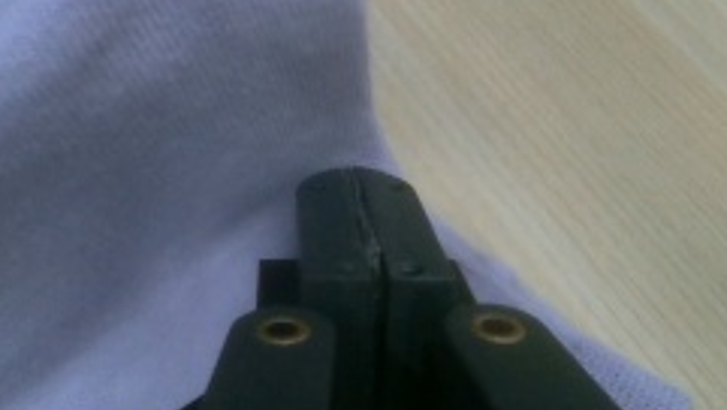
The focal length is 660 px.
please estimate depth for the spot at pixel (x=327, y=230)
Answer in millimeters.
80 mm.

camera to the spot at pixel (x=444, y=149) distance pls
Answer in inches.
5.0 in from the camera.

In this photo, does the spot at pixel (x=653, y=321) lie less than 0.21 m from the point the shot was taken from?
yes

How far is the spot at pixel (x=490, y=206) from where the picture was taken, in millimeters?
It's about 123 mm away.

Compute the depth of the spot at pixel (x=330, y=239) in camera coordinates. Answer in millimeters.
Its depth is about 78 mm.

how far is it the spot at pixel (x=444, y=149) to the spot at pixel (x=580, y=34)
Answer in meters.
roughly 0.039 m

